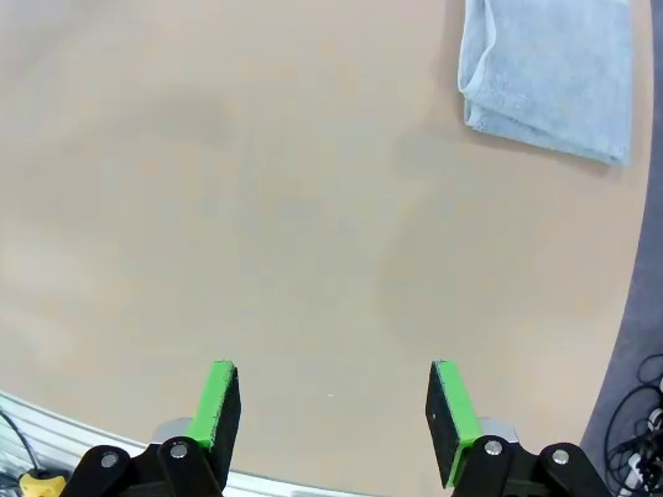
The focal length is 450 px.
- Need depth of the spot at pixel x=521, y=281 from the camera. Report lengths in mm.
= 379
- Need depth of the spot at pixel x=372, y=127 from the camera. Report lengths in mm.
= 374
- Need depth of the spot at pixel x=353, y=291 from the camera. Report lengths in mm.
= 389
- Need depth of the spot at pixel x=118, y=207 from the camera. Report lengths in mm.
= 393
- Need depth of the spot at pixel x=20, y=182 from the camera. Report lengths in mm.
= 396
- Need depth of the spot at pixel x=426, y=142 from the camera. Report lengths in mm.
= 373
